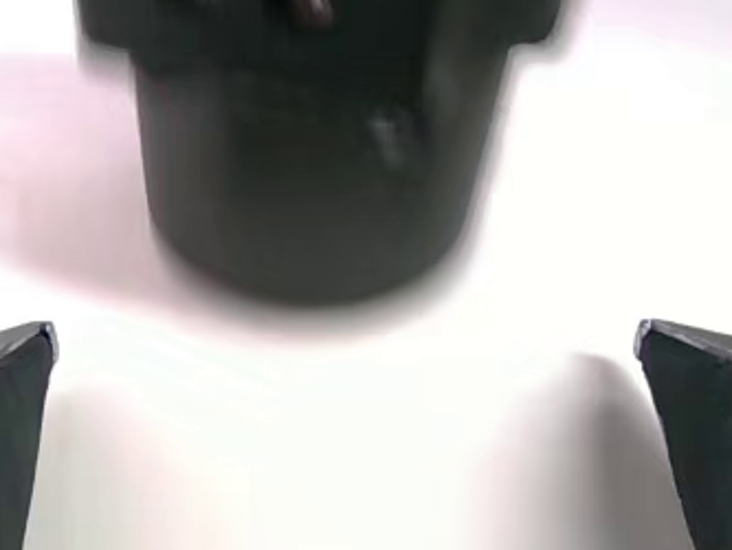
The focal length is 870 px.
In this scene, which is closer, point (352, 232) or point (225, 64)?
point (225, 64)

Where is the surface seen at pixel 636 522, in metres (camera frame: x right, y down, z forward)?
(0.030, 0.027, 0.098)

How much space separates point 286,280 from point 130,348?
0.02 metres

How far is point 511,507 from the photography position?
9.8 centimetres

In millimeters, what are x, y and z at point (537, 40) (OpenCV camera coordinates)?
(18, -25, 95)

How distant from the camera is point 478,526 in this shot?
0.10 metres

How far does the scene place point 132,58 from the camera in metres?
0.08

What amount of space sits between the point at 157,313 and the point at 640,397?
0.204 feet

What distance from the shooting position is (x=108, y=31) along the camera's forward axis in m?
0.08

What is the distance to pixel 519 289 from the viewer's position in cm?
12.1

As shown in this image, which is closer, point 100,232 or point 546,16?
point 546,16

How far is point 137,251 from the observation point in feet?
0.39

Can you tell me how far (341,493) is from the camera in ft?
0.32

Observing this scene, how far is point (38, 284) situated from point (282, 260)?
33 millimetres

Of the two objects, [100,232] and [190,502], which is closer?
[190,502]

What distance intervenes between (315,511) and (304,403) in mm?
14

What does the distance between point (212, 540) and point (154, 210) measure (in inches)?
1.91

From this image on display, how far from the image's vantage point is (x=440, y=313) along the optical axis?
11.6cm

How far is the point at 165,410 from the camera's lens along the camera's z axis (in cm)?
10.2

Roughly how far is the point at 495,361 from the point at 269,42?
2.08 inches

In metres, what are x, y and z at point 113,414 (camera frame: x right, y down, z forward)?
(-0.030, 0.017, 0.100)
